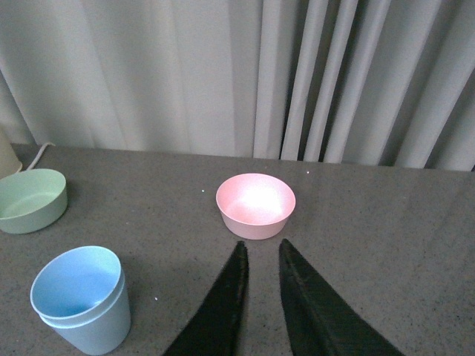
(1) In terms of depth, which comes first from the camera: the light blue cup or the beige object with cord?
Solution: The light blue cup is the nearer one.
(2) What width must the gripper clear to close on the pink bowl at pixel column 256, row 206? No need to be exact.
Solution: roughly 11 centimetres
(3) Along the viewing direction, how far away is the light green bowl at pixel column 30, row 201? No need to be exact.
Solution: It's 49 centimetres away.
